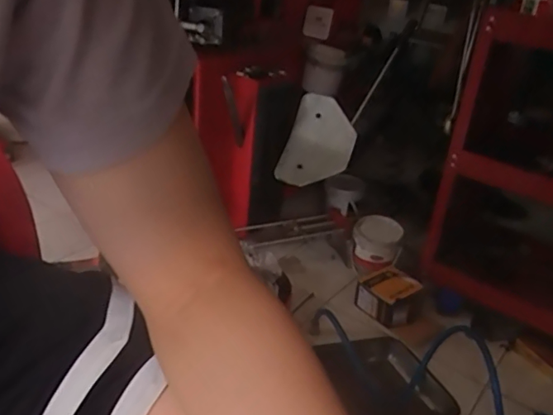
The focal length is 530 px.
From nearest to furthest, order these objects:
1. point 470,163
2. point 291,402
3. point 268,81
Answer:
point 291,402, point 470,163, point 268,81

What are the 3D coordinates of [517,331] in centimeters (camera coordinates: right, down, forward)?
(52.5, 26.9, 114.7)

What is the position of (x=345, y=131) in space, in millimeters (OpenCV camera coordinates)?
(158, -174, 1216)

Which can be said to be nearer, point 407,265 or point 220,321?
point 220,321

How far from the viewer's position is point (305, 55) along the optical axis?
1.399 meters

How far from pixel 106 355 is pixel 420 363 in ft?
2.725

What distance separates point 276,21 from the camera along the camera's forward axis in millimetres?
1536

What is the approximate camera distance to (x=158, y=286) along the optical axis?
31.2cm

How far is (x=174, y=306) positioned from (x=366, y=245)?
1.031 meters

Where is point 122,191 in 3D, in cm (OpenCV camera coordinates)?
(-8.7, -0.9, 30.2)

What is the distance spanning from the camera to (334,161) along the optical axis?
1202 millimetres

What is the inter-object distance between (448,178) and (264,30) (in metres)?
0.723

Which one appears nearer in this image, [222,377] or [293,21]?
[222,377]

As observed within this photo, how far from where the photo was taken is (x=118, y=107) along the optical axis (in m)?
0.257

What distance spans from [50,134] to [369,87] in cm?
123.0

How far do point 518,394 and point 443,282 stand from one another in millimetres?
287

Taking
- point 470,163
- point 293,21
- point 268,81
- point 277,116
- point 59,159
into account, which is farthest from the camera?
point 293,21

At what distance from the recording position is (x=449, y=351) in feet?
3.644

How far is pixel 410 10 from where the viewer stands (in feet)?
7.486

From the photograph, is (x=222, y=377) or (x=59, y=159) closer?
(x=59, y=159)

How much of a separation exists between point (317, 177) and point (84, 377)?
0.899 m

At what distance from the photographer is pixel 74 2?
222mm

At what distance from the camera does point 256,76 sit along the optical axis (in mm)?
1213
